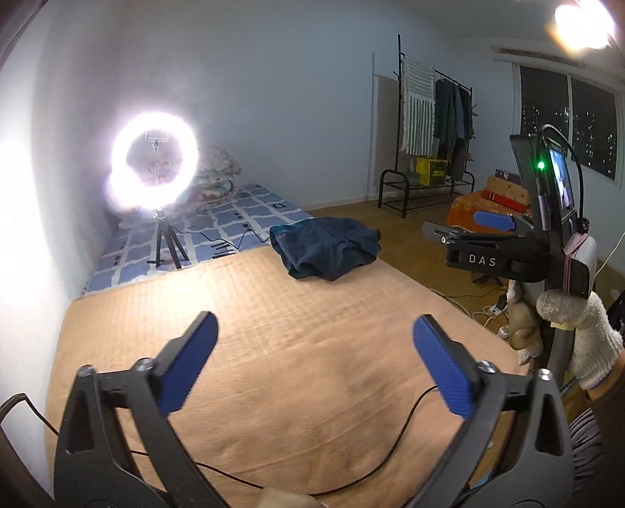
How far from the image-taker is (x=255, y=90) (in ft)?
4.925

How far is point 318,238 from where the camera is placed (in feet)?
2.298

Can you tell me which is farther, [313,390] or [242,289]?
[242,289]

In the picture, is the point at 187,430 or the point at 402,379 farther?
the point at 402,379

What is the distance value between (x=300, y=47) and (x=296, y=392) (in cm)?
222.4

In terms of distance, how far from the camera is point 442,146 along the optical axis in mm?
2207

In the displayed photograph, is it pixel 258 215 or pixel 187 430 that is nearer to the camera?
pixel 187 430

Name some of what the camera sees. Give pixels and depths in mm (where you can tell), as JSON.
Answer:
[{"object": "dark blue garment", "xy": [328, 248], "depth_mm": 664}, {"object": "thin black cable", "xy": [402, 432]}, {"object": "blue patterned mattress", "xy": [219, 231], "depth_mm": 1011}, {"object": "tripod", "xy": [156, 164], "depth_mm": 581}, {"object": "tan blanket", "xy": [274, 352], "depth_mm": 450}]

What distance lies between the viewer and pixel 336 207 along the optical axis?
229.6cm

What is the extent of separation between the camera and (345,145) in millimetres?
2152

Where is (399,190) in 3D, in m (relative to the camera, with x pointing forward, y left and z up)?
(2.561, -0.978, 0.670)

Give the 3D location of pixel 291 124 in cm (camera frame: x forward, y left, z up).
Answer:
(178.9, 16.7, 102.6)

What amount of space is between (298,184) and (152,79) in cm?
149.8

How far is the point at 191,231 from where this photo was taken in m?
0.996

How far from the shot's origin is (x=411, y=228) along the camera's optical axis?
1.919 m

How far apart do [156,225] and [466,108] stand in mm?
3036

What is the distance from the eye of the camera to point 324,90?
1.782 m

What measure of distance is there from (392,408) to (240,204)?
126.9cm
